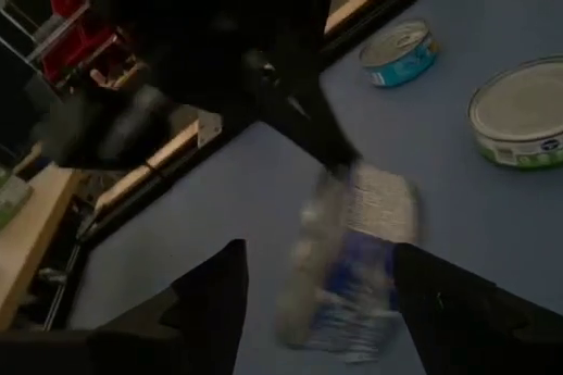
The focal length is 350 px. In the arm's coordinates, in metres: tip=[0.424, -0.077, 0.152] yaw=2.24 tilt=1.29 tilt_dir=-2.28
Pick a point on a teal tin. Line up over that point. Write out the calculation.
Teal tin: at (398, 54)
Spot straight below the gripper: (354, 288)
Gap right in the image ≈ 0.065 m
Gap up in the image ≈ 0.325 m
Image right, in the arm's axes = (cos(yaw), sin(yaw)) = (cos(2.24), sin(2.24)) = (-0.620, 0.784)
Image up, in the arm's axes = (-sin(yaw), cos(yaw)) = (-0.784, -0.620)
Move = gap right × image right + gap up × image up = 0.065 × (-0.620, 0.784) + 0.325 × (-0.784, -0.620) = (-0.295, -0.151) m
New position = tip + move = (0.424, -0.077) + (-0.295, -0.151) = (0.129, -0.228) m
Length of the move = √((-0.295)² + (-0.151)²) = 0.331 m
Lined up before the move (within 0.02 m)? 0.331 ≥ 0.02, so no
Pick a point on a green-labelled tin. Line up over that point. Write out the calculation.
Green-labelled tin: at (540, 108)
Spot straight below the gripper: (354, 288)
Gap right in the image ≈ 0.121 m
Gap up in the image ≈ 0.151 m
Image right, in the arm's axes = (cos(yaw), sin(yaw)) = (cos(2.24), sin(2.24)) = (-0.620, 0.784)
Image up, in the arm's axes = (-sin(yaw), cos(yaw)) = (-0.784, -0.620)
Move = gap right × image right + gap up × image up = 0.121 × (-0.620, 0.784) + 0.151 × (-0.784, -0.620) = (-0.193, 0.001) m
New position = tip + move = (0.424, -0.077) + (-0.193, 0.001) = (0.231, -0.076) m
Length of the move = √((-0.193)² + 0.001²) = 0.193 m
Lined up before the move (within 0.02 m)? 0.193 ≥ 0.02, so no
